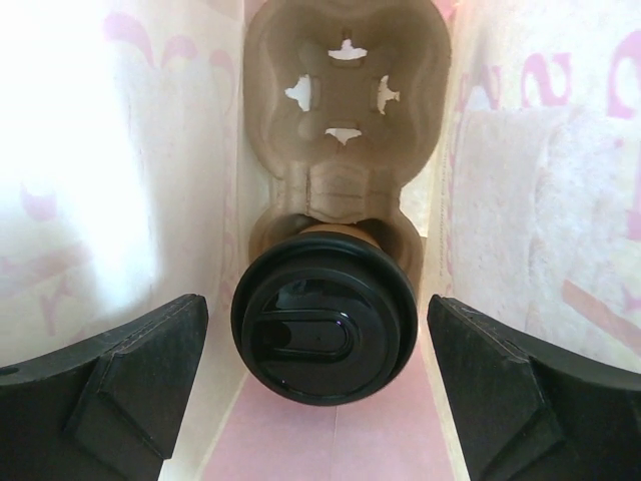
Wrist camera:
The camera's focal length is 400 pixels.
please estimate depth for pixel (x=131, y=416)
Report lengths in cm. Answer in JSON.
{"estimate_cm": 9.3}

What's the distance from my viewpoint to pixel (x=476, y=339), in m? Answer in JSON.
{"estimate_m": 0.108}

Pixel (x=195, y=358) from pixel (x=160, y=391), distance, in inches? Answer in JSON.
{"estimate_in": 1.4}

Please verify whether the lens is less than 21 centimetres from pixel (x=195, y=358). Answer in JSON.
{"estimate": true}

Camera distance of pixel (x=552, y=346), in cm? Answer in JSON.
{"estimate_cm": 9.5}

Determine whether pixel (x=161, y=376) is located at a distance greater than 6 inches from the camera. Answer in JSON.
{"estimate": false}

